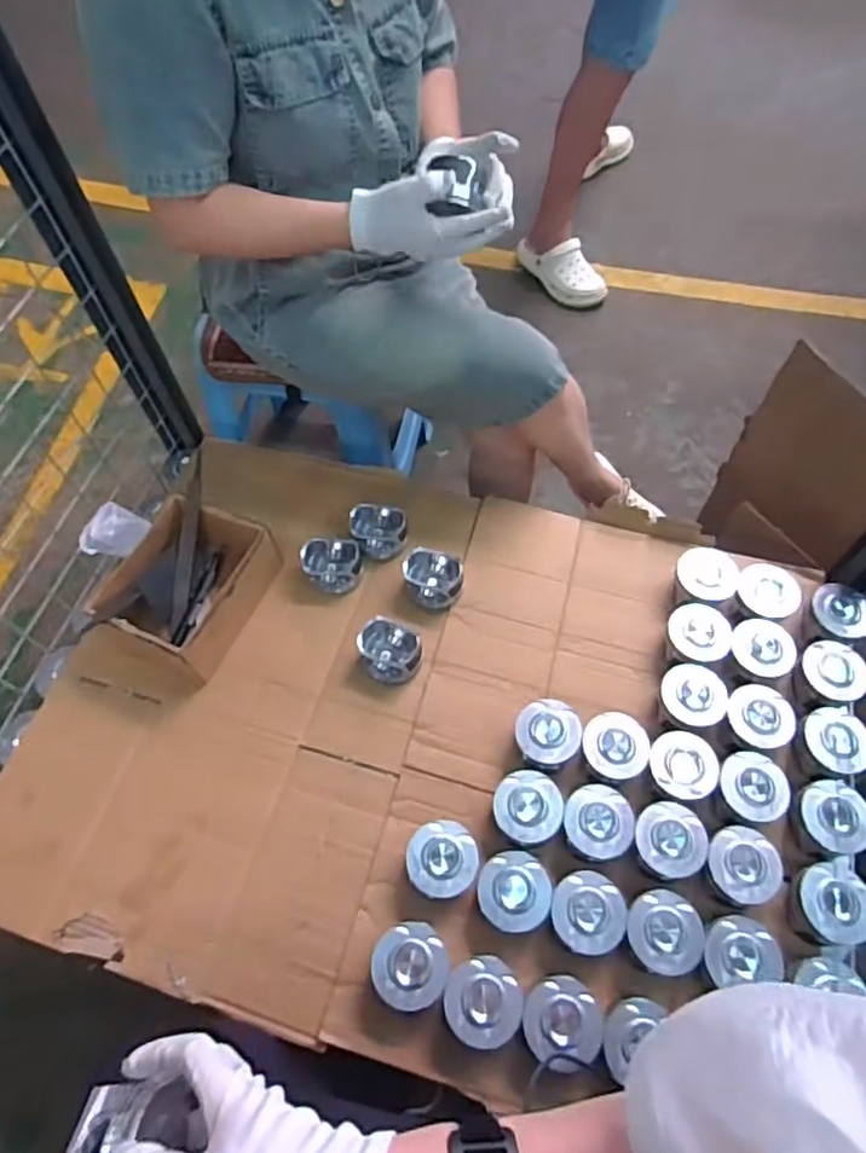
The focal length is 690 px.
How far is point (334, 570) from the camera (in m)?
0.920
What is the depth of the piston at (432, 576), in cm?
90.7
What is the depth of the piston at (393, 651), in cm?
87.9
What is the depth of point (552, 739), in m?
0.789
